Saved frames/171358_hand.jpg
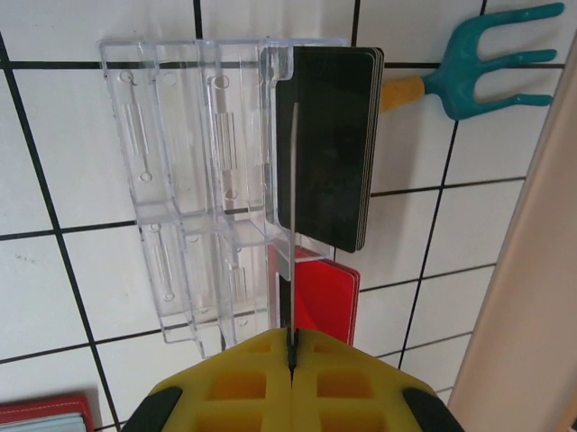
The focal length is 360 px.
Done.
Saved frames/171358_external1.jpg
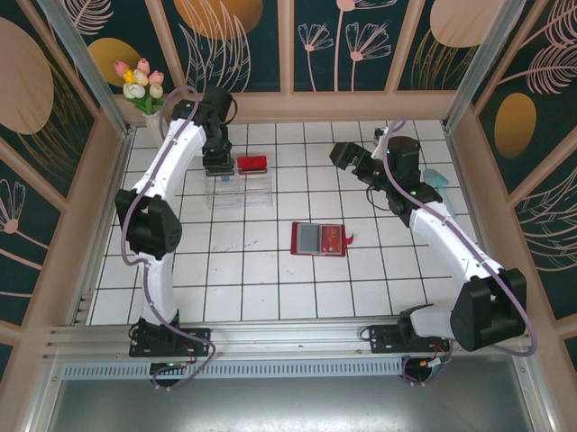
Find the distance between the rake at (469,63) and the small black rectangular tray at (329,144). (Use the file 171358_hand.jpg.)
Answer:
180 millimeters.
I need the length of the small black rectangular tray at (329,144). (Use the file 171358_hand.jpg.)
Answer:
84 millimeters.
